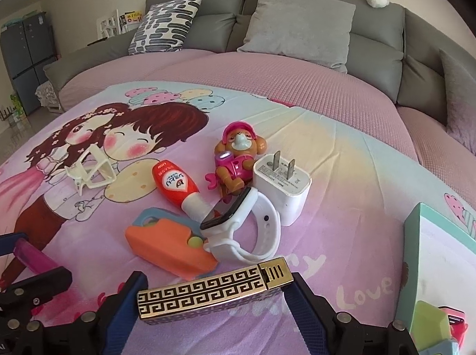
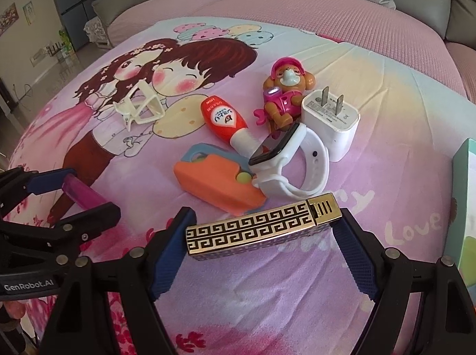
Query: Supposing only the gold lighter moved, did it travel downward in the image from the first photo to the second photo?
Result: no
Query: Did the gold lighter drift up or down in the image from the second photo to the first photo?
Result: down
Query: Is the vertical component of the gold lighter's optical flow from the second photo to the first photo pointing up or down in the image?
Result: down
